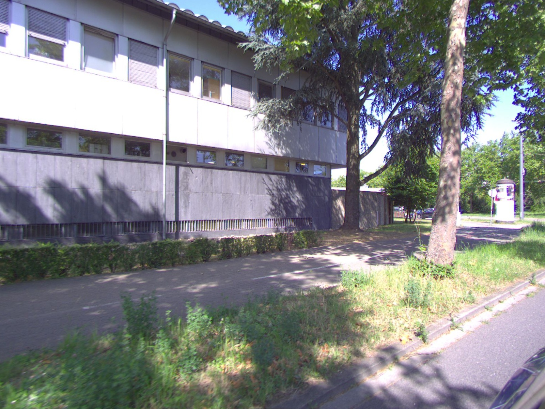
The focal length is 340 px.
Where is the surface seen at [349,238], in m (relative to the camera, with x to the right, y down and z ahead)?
(3.20, 1.35, 14.21)

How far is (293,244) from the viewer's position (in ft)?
38.6

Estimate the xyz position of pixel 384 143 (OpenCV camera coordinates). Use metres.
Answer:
(4.76, -2.51, 14.57)

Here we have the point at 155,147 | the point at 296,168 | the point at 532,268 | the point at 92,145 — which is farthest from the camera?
the point at 296,168

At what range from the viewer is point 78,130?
1114 centimetres

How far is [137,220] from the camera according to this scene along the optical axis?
12.6 metres

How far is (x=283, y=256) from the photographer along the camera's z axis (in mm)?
9540

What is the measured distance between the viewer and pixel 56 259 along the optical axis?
6636mm

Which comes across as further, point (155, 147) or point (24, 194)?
point (155, 147)

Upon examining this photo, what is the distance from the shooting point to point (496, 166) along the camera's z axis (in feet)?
237

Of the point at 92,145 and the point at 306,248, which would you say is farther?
the point at 92,145

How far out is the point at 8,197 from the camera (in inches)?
395

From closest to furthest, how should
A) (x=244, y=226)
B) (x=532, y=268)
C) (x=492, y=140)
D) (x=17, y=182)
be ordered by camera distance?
(x=532, y=268) → (x=17, y=182) → (x=244, y=226) → (x=492, y=140)

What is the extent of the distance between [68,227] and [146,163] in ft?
11.4

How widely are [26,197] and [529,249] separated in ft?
50.7

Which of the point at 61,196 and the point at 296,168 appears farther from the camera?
the point at 296,168

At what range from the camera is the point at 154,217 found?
13043 mm

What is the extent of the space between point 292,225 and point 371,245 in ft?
20.8

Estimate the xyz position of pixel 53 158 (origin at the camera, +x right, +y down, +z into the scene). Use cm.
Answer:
(-718, -144, 1081)

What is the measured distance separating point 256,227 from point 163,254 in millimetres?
8530

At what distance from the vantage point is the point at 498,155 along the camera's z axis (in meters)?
71.0

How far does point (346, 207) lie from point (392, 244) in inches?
182

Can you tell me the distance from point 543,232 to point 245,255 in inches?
570
